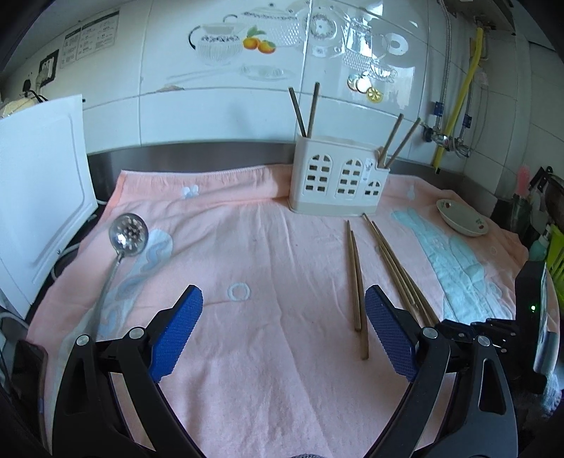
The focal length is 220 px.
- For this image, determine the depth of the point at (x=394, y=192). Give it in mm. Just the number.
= 511
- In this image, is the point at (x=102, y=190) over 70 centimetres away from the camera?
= no
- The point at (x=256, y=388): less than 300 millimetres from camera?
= yes
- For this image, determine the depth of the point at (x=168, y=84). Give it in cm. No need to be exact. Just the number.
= 31
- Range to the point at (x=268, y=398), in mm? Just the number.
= 142
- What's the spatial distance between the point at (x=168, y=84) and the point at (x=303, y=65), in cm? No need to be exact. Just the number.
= 27
